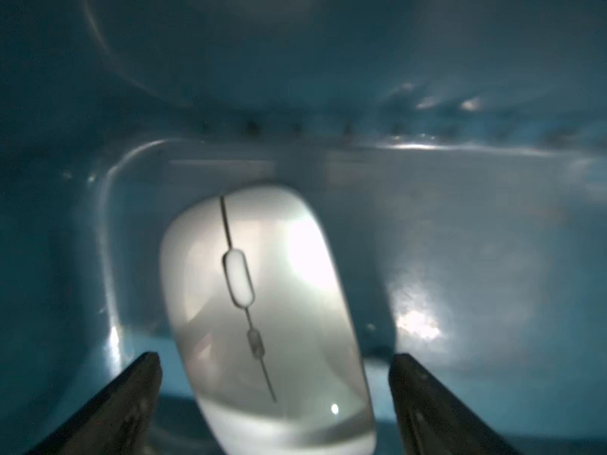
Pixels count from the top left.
please estimate depth for the white mouse at (235,267) -> 0.086 metres
In the wrist-mounted camera's picture, how far above or below the tool's aim does the white mouse at (235,267) appear? -> 0.036 metres up
The gripper must shift which way to line up with the white mouse at (235,267), left or right? -> left
